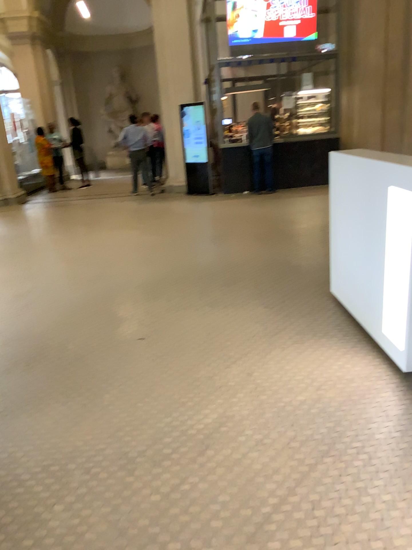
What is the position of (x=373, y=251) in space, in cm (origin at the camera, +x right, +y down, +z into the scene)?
(97, -13, 266)

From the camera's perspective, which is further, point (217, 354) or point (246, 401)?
point (217, 354)

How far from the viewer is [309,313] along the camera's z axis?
3.51m

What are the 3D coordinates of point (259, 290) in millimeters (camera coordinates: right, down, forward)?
(473, 149, 4086)

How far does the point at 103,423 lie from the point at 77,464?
30cm

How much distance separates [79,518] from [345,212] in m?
2.34

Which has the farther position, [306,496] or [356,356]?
[356,356]

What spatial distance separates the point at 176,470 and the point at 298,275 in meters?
2.73

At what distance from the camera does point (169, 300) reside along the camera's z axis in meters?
3.98

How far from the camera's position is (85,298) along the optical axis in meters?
4.18

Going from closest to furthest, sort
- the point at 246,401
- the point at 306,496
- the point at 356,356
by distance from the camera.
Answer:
the point at 306,496 < the point at 246,401 < the point at 356,356

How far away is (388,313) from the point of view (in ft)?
8.41

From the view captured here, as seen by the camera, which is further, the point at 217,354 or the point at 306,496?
the point at 217,354

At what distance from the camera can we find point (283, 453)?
2.07 meters

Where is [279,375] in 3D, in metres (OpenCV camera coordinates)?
(0.43, 0.60, 2.69)

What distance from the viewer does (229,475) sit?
1964mm

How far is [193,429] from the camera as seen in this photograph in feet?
7.46

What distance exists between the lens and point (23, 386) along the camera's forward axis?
2773 millimetres

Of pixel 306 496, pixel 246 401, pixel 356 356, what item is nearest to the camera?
pixel 306 496

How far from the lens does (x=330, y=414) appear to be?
231cm

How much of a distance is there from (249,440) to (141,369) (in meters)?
0.96

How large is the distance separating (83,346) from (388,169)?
2.29m

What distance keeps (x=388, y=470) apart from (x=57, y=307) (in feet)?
9.84
